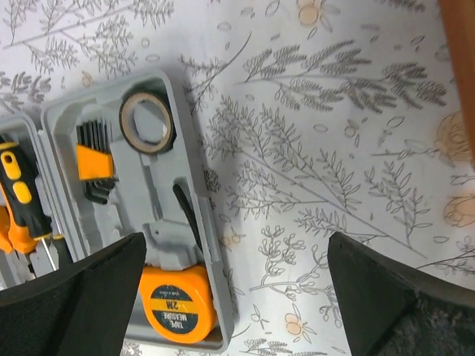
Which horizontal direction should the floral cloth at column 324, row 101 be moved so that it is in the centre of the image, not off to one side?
left
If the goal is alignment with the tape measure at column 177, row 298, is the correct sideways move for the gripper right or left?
left
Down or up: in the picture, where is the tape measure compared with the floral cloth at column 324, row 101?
down
